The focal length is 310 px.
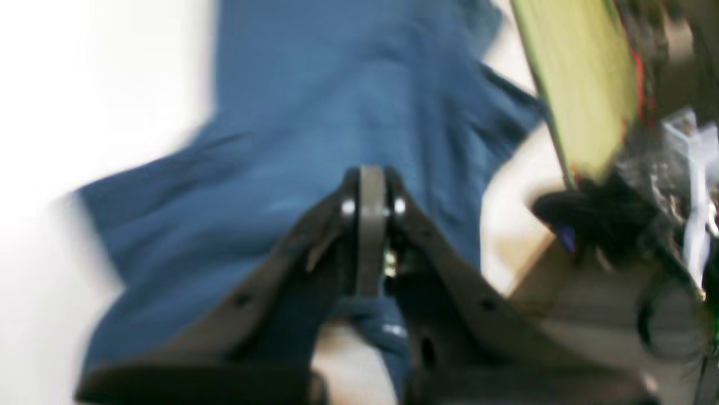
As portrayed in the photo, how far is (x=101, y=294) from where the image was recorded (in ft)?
0.588

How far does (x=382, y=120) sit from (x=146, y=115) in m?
0.194

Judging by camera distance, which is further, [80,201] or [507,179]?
[507,179]

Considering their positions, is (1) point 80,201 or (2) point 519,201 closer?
(1) point 80,201

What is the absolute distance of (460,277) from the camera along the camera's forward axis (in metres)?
0.072

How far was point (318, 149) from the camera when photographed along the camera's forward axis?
0.871 ft

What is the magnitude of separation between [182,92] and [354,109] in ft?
0.463

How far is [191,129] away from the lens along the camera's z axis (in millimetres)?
219

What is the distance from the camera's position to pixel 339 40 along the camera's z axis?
0.288 meters

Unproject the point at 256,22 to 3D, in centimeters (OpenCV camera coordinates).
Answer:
(-8.9, -15.1, 25.0)

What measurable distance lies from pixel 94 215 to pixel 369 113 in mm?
225

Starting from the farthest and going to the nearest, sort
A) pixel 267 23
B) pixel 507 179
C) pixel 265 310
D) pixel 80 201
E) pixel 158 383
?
pixel 507 179 → pixel 267 23 → pixel 80 201 → pixel 265 310 → pixel 158 383

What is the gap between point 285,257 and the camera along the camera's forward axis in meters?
0.078

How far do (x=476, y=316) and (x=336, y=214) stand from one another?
0.168 ft

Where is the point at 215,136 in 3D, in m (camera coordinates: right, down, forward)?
(-0.111, -0.051, 0.225)

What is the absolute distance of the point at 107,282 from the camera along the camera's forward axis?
182mm

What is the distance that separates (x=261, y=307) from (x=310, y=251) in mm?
22

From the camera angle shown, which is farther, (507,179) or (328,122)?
(507,179)

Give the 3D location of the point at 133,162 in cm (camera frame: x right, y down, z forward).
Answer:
(-15.1, -2.8, 19.7)

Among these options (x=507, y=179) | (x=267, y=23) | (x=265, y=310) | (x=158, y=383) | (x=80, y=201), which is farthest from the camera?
(x=507, y=179)

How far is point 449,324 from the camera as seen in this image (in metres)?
0.066

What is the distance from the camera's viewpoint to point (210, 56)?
0.232 m

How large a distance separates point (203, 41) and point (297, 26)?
0.081 meters
